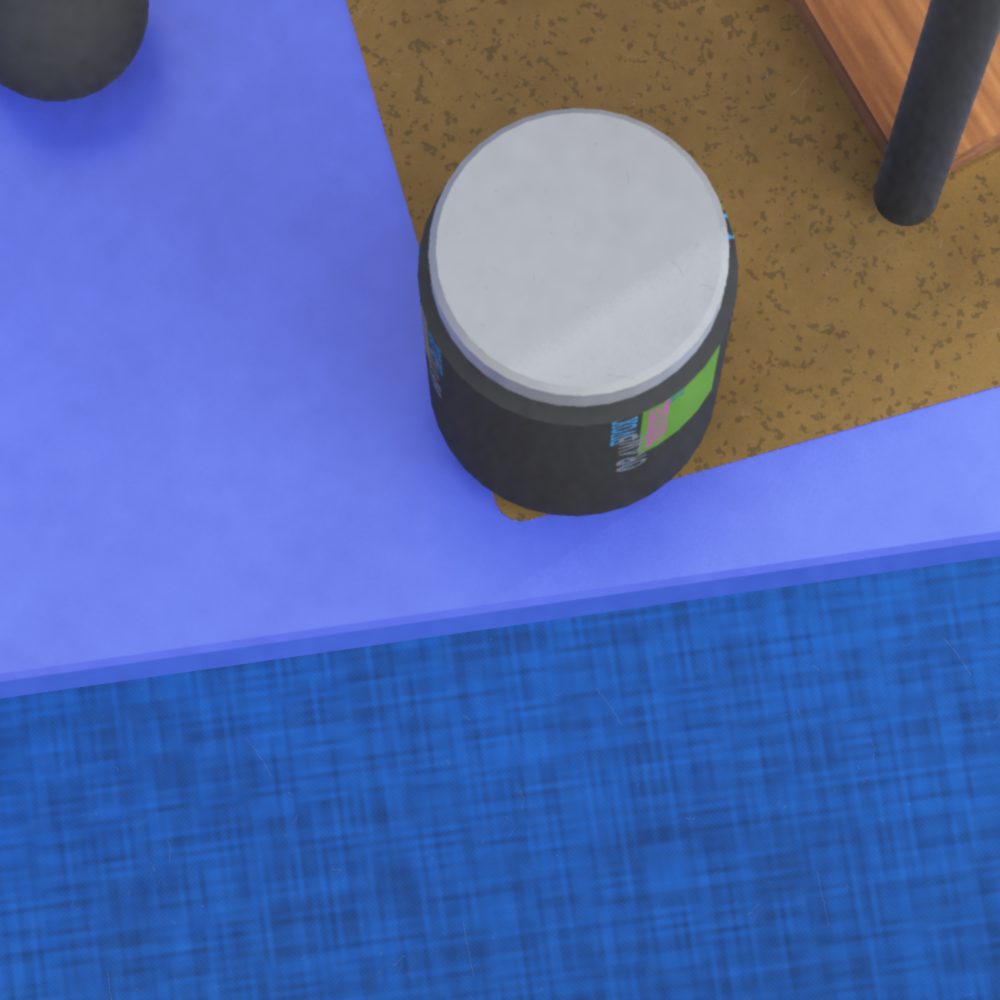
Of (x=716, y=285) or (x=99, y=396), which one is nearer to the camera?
(x=716, y=285)

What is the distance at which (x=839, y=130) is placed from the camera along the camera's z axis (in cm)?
107.6

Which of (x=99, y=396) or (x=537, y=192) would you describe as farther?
(x=99, y=396)

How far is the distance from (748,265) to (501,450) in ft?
0.40

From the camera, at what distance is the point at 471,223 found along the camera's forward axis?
93.1 cm

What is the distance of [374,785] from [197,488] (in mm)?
917

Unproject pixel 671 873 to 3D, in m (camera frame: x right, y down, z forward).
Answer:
(0.095, 0.206, 1.942)

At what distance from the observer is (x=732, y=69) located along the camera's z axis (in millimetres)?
1081

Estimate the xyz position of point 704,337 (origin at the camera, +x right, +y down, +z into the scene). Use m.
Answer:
(0.054, -0.043, 0.935)

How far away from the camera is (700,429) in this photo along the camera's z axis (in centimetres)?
102.4

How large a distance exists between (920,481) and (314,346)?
18.7 cm

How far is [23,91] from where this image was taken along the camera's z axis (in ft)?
3.45

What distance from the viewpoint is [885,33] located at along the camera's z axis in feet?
3.50

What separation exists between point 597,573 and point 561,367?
0.447 feet

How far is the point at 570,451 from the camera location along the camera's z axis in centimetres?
96.7

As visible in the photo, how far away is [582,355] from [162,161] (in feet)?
0.68

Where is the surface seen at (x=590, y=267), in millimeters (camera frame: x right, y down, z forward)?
(24, -61, 928)

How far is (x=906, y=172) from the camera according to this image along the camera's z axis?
1.02 metres

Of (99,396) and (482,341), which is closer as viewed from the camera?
(482,341)

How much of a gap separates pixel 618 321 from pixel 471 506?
5.53 inches

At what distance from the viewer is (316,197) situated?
1073 millimetres
